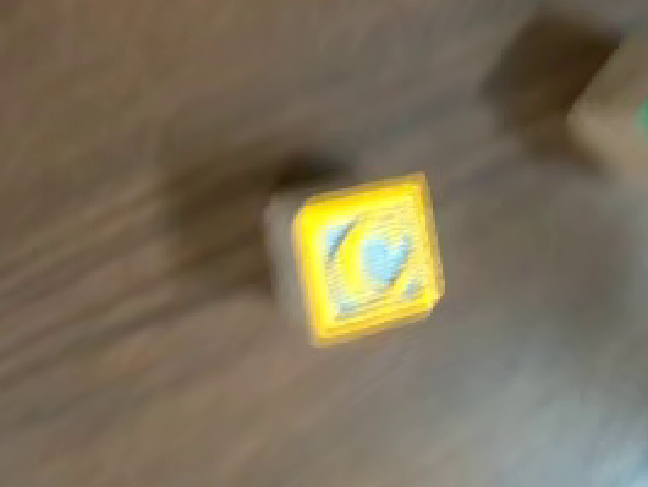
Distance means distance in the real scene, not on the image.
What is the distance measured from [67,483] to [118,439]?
0.053 ft

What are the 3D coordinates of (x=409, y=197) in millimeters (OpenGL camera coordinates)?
(19, 10, -177)

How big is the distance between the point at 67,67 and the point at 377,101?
0.075 m

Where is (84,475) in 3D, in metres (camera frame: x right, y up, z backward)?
(-0.059, -0.057, -0.195)

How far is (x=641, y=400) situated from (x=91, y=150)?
17.5 cm

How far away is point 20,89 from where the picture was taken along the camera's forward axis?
0.180m

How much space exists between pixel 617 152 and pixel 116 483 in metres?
0.157

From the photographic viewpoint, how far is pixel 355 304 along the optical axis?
0.177m

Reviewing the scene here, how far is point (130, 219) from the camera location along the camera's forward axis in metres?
0.191

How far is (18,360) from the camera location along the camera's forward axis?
188 millimetres

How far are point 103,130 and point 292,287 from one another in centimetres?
6.0

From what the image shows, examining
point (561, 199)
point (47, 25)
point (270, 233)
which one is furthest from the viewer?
point (561, 199)

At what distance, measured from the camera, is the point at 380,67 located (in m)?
0.203

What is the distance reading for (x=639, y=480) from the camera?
9.61 inches

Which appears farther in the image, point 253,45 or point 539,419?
point 539,419

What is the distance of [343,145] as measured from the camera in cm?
20.3

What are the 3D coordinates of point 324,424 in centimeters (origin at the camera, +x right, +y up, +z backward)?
(0.0, -4.8, -21.2)

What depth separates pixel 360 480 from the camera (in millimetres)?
217

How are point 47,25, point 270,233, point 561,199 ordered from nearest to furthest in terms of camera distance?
point 47,25 < point 270,233 < point 561,199

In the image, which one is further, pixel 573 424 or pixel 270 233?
pixel 573 424

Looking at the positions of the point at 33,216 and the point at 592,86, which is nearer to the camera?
the point at 33,216

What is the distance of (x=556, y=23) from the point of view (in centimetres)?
21.5
